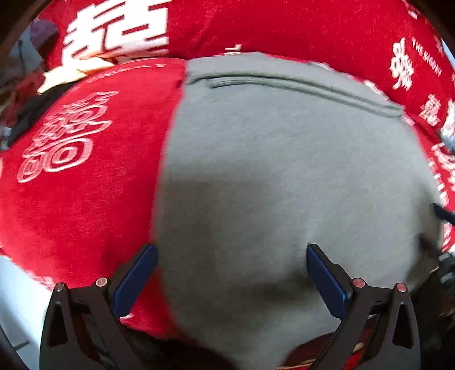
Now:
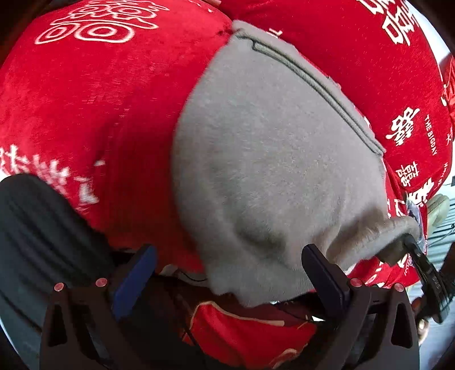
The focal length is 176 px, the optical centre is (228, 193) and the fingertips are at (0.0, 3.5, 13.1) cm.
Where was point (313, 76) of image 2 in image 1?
[288, 76]
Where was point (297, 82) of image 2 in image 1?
[273, 96]
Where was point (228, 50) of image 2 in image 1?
[183, 107]
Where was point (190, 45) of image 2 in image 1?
[150, 123]
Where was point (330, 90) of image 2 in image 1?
[314, 81]
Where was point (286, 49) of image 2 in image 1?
[246, 66]
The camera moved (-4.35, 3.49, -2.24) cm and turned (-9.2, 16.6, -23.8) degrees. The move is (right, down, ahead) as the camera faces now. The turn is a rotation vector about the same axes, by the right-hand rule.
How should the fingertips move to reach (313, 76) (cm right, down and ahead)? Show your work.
Match in image 1: (288, 76)
Lens distortion: too large to triangulate
Estimated depth ≈ 19.6 cm
Right of the camera ≈ 12.6 cm
Down from the camera ≈ -17.5 cm
Offset = (right, down, depth) − fingertips = (12.6, -17.5, 19.6) − (0.0, 3.5, 13.1) = (12.6, -21.0, 6.5) cm
If I closed now, would that point be between the fingertips? no
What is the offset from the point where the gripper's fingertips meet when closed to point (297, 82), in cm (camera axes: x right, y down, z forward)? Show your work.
Match in image 1: (273, 96)
Lens distortion: too large to triangulate
Estimated depth ≈ 19.0 cm
Right of the camera ≈ 9.3 cm
Down from the camera ≈ -15.0 cm
Offset = (right, down, depth) − fingertips = (9.3, -15.0, 19.0) − (0.0, 3.5, 13.1) = (9.3, -18.5, 5.9) cm
If I closed now, would that point be between the fingertips? no
